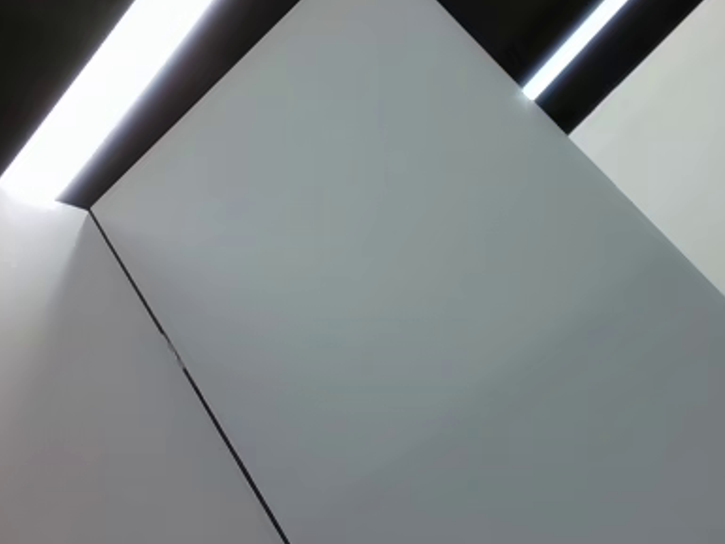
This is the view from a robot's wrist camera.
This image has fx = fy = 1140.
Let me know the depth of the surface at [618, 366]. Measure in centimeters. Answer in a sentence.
The range from the camera to the surface at [618, 366] is 89.4 centimeters.
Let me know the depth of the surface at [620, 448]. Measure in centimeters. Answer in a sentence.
The range from the camera to the surface at [620, 448] is 87.5 centimeters.
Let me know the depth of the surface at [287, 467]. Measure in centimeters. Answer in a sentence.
The range from the camera to the surface at [287, 467] is 100.3 centimeters.
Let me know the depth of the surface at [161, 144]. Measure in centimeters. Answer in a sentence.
The range from the camera to the surface at [161, 144] is 117.2 centimeters.
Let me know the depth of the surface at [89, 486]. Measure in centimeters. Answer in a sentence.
The range from the camera to the surface at [89, 486] is 84.2 centimeters.
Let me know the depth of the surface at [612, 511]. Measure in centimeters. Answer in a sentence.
The range from the camera to the surface at [612, 511] is 86.5 centimeters.
